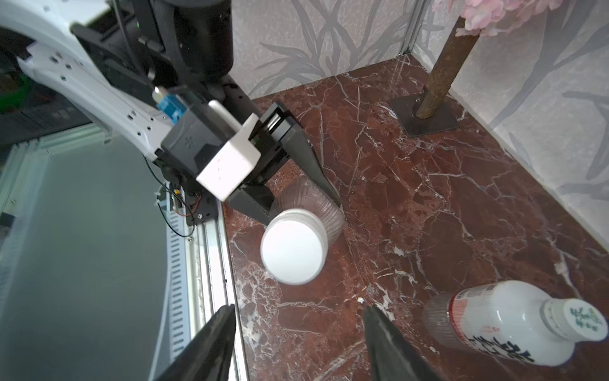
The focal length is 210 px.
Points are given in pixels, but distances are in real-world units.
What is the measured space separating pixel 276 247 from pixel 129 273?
1.621 ft

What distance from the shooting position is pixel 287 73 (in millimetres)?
725

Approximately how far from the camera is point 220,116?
0.450ft

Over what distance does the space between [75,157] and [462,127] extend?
1.084 metres

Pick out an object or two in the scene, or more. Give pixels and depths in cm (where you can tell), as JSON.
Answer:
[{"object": "plain cap", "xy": [291, 250], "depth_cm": 12.5}, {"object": "white-wrapped bottle", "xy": [500, 323], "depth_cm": 22.2}, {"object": "printed cap", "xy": [583, 318]}]

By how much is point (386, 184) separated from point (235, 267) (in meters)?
0.383

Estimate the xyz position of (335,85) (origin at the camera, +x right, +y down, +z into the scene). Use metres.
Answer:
(0.121, -0.317, 0.683)

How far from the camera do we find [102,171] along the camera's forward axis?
0.586 metres

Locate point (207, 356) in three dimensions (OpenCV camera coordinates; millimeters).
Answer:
(-28, 49, 68)

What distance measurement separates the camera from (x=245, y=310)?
0.410 m

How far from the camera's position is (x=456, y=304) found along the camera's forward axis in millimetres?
291

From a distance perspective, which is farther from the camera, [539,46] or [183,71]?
[539,46]

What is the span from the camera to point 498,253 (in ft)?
1.387

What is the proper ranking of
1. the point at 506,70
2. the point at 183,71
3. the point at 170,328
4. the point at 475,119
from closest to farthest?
the point at 183,71, the point at 170,328, the point at 506,70, the point at 475,119

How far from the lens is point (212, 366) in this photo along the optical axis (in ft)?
0.239

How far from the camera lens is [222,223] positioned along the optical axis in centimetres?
49.3

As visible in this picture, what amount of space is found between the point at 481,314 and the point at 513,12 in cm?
42.1

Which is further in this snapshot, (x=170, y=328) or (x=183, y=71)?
(x=170, y=328)
